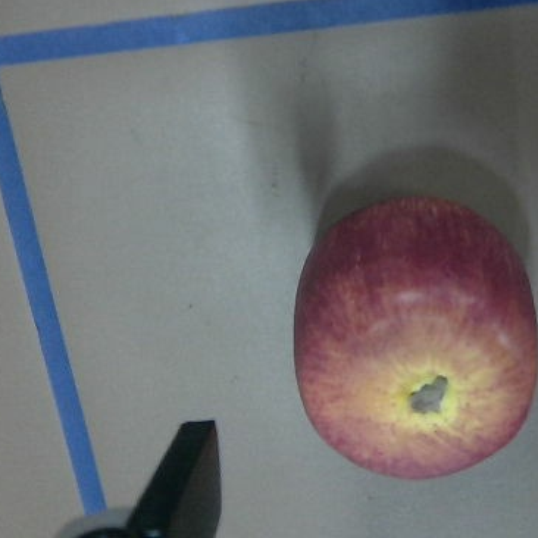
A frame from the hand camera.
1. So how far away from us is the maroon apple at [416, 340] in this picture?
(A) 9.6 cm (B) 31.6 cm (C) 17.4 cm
(C) 17.4 cm
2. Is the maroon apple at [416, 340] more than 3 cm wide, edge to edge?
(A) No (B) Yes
(B) Yes
